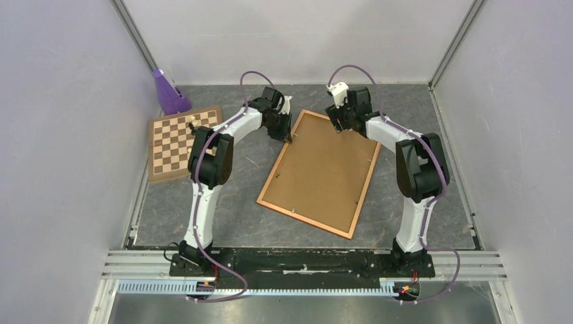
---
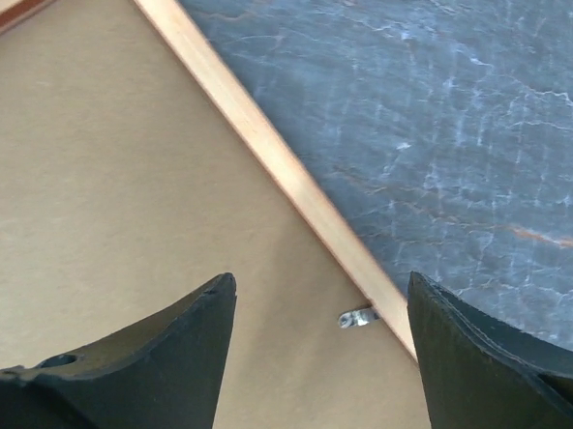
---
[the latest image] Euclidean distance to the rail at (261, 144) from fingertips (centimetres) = 8
